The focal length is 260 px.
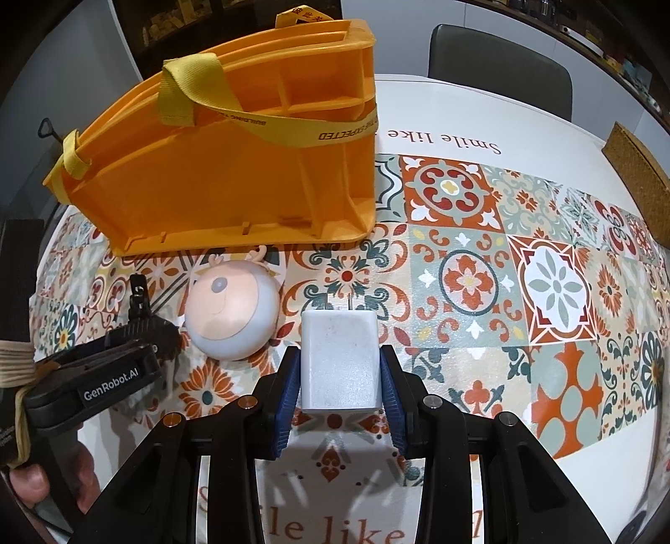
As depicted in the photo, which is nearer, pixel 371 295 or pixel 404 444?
pixel 404 444

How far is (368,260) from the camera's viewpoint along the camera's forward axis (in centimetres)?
19.0

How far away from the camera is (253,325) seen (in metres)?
0.149

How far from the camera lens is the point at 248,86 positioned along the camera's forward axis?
8.0 cm

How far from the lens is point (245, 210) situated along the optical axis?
177mm

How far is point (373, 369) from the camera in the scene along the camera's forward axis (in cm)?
11.0

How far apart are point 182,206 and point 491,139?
0.364 m

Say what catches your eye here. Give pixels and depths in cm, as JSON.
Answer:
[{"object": "orange organizer", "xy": [226, 184], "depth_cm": 14.9}, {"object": "table", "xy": [460, 121], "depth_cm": 27.9}, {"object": "white charger", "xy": [341, 362], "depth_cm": 11.0}]

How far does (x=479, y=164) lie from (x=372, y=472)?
0.306m

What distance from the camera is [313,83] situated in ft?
0.277

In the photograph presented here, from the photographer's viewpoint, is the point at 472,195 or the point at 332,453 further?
the point at 472,195

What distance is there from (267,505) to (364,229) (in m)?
0.204

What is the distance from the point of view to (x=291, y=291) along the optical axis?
18.6cm

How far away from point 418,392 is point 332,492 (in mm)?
103

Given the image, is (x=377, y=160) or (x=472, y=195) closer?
(x=472, y=195)

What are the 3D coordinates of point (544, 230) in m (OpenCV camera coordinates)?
(0.204, -0.057, 0.191)

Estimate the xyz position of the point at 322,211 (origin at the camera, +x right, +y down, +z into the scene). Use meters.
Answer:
(-0.012, -0.053, 0.174)

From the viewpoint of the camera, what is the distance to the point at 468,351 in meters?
0.155
